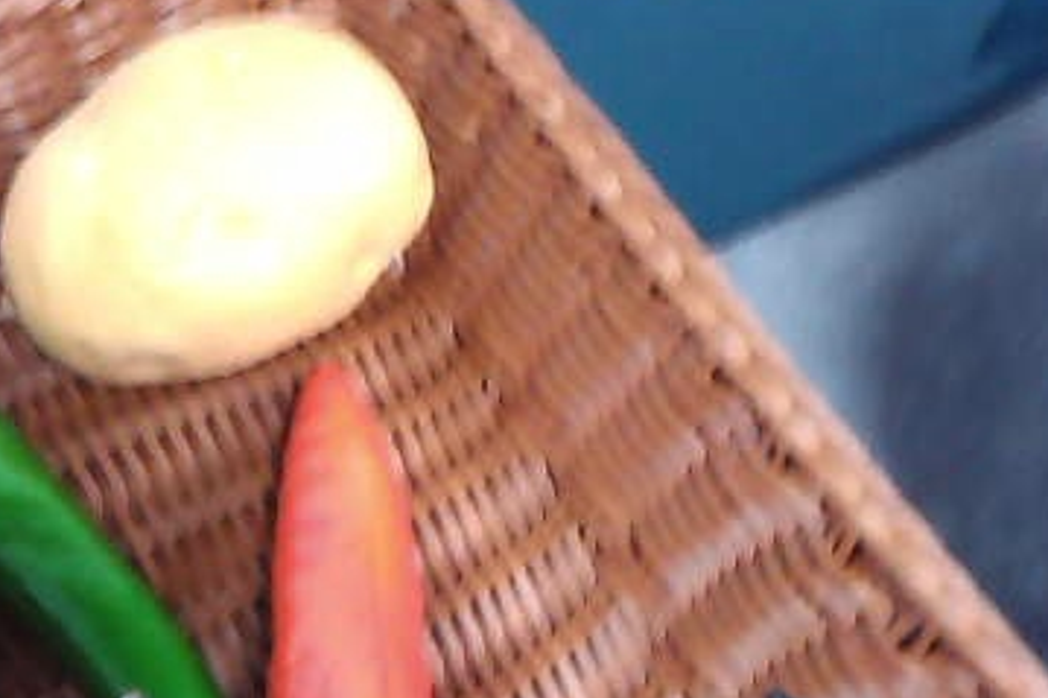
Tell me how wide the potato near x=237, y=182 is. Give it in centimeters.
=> 6.4cm
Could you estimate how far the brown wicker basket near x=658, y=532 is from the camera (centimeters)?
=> 28.2cm
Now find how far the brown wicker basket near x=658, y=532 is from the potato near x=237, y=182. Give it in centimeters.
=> 11.3cm
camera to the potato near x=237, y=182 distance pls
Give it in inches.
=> 10.0in
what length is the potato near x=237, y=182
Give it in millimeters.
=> 91mm
